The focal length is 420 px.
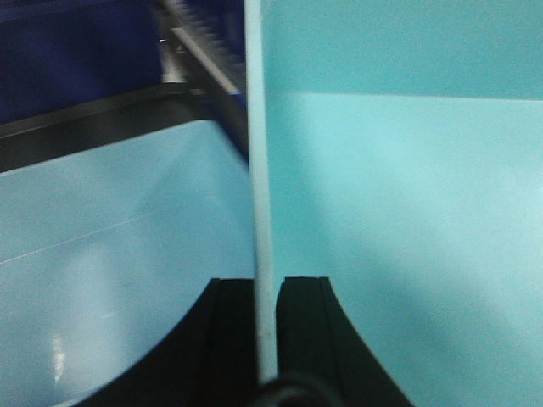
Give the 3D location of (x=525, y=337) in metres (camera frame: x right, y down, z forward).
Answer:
(0.115, 0.067, 0.183)

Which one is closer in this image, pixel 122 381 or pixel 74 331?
pixel 122 381

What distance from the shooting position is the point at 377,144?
0.213 metres

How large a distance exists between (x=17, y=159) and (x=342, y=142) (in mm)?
510

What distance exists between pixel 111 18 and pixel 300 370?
1.916ft

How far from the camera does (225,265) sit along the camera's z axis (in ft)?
1.358

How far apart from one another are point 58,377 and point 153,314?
88 mm

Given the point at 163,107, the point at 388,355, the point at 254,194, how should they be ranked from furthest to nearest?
the point at 163,107 > the point at 388,355 > the point at 254,194

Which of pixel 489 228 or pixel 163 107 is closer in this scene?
pixel 489 228

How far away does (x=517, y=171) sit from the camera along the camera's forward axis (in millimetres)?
211

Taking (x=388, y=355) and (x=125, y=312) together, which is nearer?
(x=388, y=355)

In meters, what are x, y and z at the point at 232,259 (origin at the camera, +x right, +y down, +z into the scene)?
(-0.030, 0.074, 0.419)

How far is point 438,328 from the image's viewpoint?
182 mm

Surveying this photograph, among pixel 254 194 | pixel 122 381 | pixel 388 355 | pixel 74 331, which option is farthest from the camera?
pixel 74 331

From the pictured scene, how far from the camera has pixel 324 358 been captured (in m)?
0.076

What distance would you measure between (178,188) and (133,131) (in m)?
0.233

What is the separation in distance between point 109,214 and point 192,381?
384mm

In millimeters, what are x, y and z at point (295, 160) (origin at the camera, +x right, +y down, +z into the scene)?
(17, -12, 204)

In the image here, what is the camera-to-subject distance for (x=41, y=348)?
0.365m

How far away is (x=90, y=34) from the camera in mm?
561

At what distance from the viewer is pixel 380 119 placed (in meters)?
0.220

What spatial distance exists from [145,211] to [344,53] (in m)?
0.302

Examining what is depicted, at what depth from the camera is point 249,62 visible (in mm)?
127
